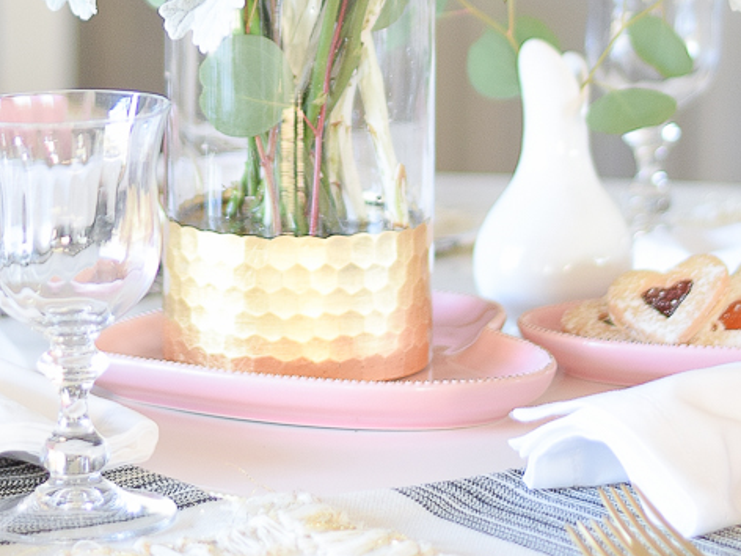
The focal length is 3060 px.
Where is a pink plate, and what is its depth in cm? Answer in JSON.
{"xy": [401, 404], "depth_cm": 135.3}
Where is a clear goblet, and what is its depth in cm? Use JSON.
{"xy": [69, 274], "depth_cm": 126.7}
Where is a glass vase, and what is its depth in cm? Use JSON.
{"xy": [306, 170], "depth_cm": 138.3}
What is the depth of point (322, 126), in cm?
138.0
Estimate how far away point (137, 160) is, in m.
1.29
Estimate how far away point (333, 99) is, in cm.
138.1
